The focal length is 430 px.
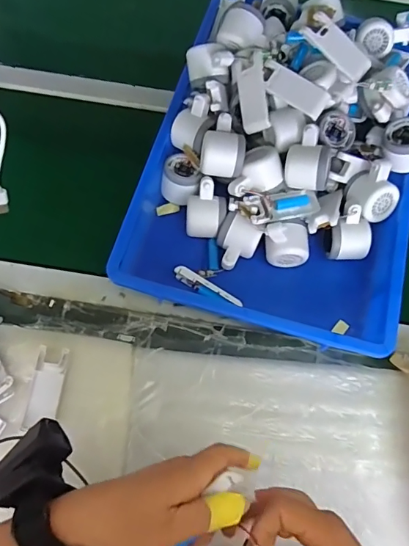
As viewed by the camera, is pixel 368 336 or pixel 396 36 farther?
pixel 396 36

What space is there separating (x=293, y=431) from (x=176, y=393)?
15.4 cm

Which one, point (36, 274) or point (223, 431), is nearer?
point (223, 431)

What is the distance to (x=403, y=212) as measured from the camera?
59.2 cm

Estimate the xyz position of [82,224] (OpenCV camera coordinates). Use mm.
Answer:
(-225, -90, 801)

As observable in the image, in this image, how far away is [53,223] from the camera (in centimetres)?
78.3

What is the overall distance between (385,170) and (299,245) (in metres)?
0.153

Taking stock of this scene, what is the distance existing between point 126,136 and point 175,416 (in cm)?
50.5

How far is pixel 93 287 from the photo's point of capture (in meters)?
0.605

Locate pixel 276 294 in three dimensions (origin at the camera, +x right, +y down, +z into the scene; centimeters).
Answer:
(10.1, 3.0, 61.0)

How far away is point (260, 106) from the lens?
59.0cm

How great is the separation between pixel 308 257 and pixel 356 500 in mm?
307

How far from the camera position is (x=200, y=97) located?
59.9 centimetres

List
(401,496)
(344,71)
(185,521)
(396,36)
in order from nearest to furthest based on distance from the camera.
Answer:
(185,521)
(401,496)
(344,71)
(396,36)

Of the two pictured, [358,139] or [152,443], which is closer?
[152,443]

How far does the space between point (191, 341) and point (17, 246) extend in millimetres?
379

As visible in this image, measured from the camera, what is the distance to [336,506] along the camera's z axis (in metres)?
0.517

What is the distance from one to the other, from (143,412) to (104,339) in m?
0.109

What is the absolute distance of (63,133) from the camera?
76.3cm

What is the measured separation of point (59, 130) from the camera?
76.1cm

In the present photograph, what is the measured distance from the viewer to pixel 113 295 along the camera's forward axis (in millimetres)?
600

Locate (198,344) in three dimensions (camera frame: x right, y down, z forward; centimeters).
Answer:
(-0.8, 9.6, 58.5)

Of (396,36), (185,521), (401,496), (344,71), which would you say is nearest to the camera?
(185,521)
